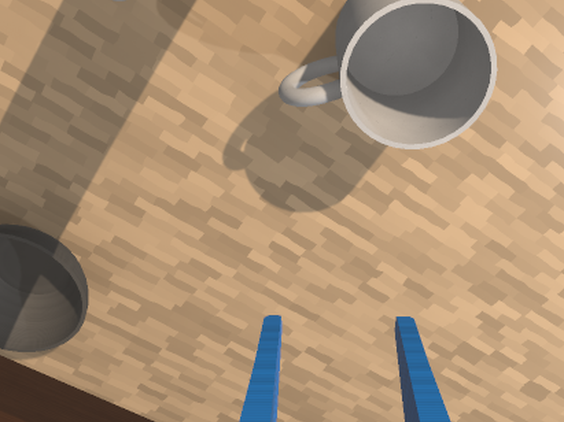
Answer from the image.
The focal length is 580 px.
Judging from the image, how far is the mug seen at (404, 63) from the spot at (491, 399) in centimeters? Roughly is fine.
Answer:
33 centimetres
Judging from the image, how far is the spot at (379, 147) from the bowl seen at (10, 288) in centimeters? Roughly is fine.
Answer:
31 centimetres
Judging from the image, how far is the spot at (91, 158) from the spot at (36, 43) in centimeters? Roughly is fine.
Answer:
8 centimetres
